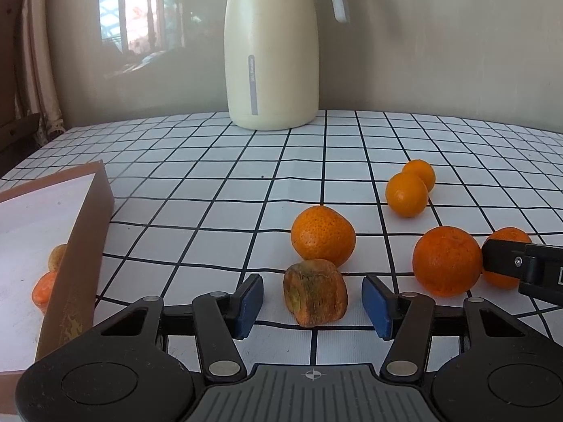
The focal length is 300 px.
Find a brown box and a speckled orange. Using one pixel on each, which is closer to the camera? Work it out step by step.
Brown box: at (69, 314), depth ≈ 11.3 cm
Speckled orange: at (321, 234), depth ≈ 16.8 cm
Comparison: 11.3 < 16.8
Answer: brown box
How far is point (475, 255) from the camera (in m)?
0.153
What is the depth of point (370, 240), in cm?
21.2
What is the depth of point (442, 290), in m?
0.155
